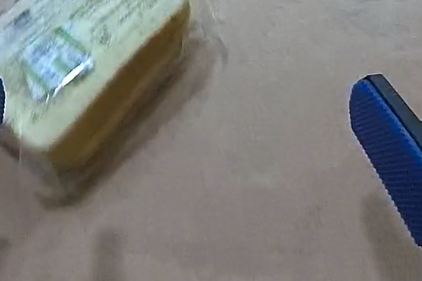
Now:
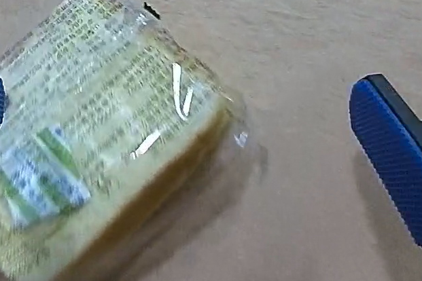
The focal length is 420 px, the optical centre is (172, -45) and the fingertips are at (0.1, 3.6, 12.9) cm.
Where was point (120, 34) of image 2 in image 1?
out of view
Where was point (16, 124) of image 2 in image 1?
[36, 27]
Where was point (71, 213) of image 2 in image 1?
[78, 80]
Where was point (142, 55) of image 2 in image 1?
out of view
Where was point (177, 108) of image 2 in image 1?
out of view
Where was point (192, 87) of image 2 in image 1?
out of view
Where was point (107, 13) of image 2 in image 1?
out of view
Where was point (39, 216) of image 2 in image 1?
[52, 87]
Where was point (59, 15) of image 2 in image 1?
out of view
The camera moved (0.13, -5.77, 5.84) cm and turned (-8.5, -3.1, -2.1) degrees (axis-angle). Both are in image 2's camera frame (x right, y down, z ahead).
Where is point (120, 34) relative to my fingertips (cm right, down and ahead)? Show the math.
In image 1: out of view, so can't triangulate
Depth: about 14.8 cm
Right of the camera = (x - centre x) * depth / focal length = (120 - 172) * 14.8 / 420 = -1.8 cm
Down from the camera = (y - centre y) * depth / focal length = (34 - (-45)) * 14.8 / 420 = 2.8 cm
From the fingertips = (right, down, depth) - fingertips = (-1.8, 2.8, 14.8) - (0.1, 3.6, 12.9) = (-1.9, -0.8, 1.9) cm
If I closed now, would that point be between the fingertips? no
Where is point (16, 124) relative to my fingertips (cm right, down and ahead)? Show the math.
In image 1: (36, 27)
Lens distortion: too large to triangulate
Depth: about 13.3 cm
Right of the camera: about -5.5 cm
Down from the camera: about 6.0 cm
From the fingertips = (right, down, depth) - fingertips = (-5.5, 6.0, 13.3) - (0.1, 3.6, 12.9) = (-5.6, 2.4, 0.4) cm
If I closed now, would that point be between the fingertips? no
